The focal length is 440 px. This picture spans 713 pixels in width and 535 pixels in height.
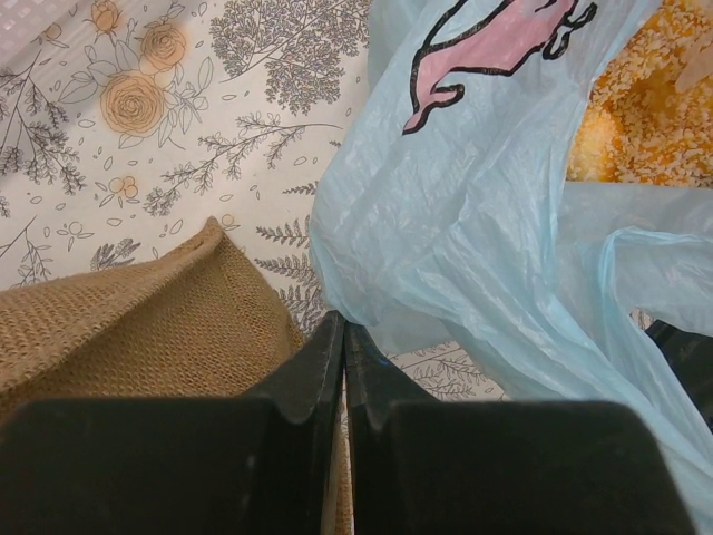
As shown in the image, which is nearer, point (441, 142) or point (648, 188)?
point (441, 142)

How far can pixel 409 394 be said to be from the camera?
8.1 cm

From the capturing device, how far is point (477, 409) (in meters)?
0.03

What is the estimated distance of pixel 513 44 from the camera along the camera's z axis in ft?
0.51

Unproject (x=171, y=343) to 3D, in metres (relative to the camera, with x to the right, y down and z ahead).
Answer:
(-0.070, 0.029, 0.173)

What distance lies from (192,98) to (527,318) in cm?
23.7

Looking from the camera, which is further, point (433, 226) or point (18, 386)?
point (433, 226)

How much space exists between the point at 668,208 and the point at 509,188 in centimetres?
11.4

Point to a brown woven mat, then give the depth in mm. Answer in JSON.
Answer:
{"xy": [145, 323], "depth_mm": 161}

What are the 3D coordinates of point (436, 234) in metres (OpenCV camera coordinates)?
(0.029, -0.012, 0.143)

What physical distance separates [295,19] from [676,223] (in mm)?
241

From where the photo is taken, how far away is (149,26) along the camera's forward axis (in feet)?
0.88

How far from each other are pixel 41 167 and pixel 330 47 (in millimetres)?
194

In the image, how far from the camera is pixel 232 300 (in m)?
0.23

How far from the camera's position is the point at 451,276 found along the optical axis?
0.466ft

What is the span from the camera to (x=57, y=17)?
25.5cm

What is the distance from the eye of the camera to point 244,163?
0.27 m

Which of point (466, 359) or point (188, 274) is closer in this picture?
point (188, 274)
